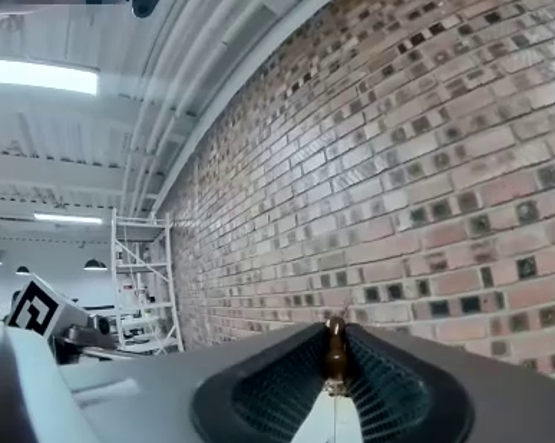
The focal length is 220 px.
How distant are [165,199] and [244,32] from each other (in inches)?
89.55

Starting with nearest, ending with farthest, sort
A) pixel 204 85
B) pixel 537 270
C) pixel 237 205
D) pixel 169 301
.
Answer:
pixel 537 270 → pixel 237 205 → pixel 204 85 → pixel 169 301

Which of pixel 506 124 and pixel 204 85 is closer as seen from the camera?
pixel 506 124

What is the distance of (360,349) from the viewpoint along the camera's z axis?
85 mm

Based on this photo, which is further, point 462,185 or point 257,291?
point 257,291

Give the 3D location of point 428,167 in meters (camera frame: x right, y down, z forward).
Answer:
(0.374, -0.143, 0.450)

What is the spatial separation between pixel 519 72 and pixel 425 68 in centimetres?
26.6

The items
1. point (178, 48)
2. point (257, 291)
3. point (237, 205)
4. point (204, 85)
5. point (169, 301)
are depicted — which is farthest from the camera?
point (169, 301)

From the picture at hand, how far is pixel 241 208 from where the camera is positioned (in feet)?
3.89

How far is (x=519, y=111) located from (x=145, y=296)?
10.303 ft

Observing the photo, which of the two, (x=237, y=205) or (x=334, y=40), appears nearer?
(x=334, y=40)

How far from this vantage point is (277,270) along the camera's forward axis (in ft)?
3.01

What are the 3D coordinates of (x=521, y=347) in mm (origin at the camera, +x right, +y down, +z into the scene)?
(505, 291, 238)

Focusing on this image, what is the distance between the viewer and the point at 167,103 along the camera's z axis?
162.4cm

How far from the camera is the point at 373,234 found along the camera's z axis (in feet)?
1.88

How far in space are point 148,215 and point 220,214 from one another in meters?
3.56

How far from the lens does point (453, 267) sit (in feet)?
1.27

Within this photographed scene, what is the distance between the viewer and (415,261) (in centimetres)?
46.9

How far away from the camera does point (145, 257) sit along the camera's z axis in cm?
279.9

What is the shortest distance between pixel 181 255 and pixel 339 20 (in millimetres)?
2192

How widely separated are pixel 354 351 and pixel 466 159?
1.754ft

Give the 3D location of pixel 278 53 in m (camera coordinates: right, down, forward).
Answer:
(-0.041, -0.943, 1.068)

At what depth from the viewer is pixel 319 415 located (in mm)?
456
